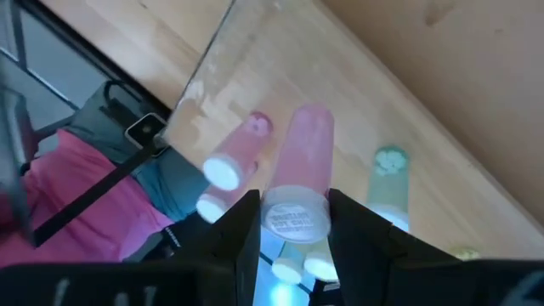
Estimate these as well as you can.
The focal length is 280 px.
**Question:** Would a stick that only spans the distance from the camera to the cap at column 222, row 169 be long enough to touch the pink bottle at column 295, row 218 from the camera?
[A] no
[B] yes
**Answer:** B

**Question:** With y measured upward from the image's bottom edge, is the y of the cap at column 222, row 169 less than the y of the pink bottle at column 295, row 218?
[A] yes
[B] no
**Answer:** B

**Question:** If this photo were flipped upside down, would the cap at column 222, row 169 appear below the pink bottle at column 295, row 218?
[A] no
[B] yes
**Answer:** B

